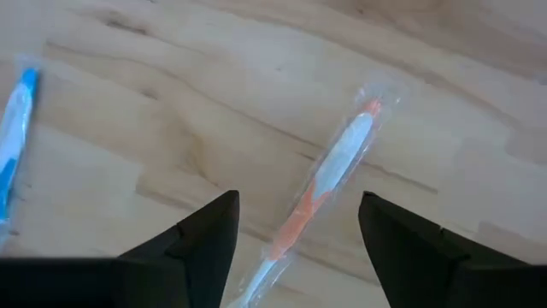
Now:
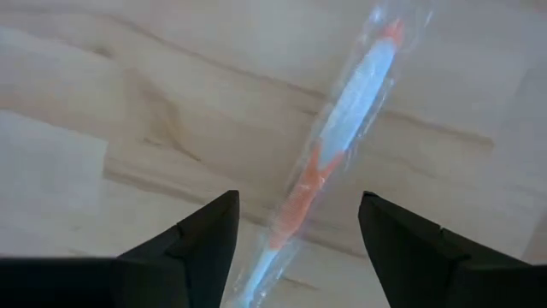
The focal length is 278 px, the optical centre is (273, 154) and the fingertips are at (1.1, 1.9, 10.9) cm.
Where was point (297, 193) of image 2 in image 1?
[294, 217]
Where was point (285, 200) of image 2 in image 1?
[284, 222]
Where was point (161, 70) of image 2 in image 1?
[195, 113]
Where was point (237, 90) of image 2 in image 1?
[252, 134]
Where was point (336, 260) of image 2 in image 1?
[321, 272]
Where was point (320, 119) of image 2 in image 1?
[316, 163]
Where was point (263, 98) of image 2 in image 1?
[273, 143]
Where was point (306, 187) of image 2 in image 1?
[301, 213]
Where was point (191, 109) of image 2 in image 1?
[214, 145]
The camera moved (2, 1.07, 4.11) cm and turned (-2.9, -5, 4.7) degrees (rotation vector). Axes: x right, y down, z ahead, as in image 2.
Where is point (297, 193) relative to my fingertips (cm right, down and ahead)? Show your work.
Match in image 1: (294, 217)
Lens distortion: small
Without the rotation = (294, 217) rotated by (2.9, 5, -4.7) degrees = (323, 200)
Parallax in x = 323 - 297 = 26 px
Pixels from centre = 323 - 273 = 50 px
Depth = (focal length × move right - pixels from centre × move ahead) / parallax = (278 × 2 - 50 × 4.11) / 26 = (556 - 205.5) / 26 = 350.5 / 26 = 13.5 cm
Right of the camera = (x - centre x) × depth / focal length = (297 - 273) × 13.5 / 278 = 1.2 cm
Down from the camera = (y - centre y) × depth / focal length = (193 - 154) × 13.5 / 278 = 1.9 cm
From the fingertips = (right, down, depth) - fingertips = (1.2, 1.9, 13.5) - (1.1, 1.9, 10.9) = (0.1, 0.0, 2.6) cm
Would the fingertips close on that exact spot? no
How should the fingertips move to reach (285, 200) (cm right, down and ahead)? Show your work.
Match in image 1: (284, 222)
Lens distortion: small
Without the rotation = (284, 222) rotated by (2.9, 5, -4.7) degrees = (313, 206)
Parallax in x = 313 - 285 = 28 px
Pixels from centre = 313 - 273 = 40 px
Depth = (focal length × move right - pixels from centre × move ahead) / parallax = (278 × 2 - 40 × 4.11) / 28 = (556 - 164.4) / 28 = 391.6 / 28 = 14.0 cm
Right of the camera = (x - centre x) × depth / focal length = (285 - 273) × 14.0 / 278 = 0.6 cm
Down from the camera = (y - centre y) × depth / focal length = (200 - 154) × 14.0 / 278 = 2.3 cm
From the fingertips = (right, down, depth) - fingertips = (0.6, 2.3, 14.0) - (1.1, 1.9, 10.9) = (-0.5, 0.4, 3.1) cm
Would the fingertips close on that exact spot? no
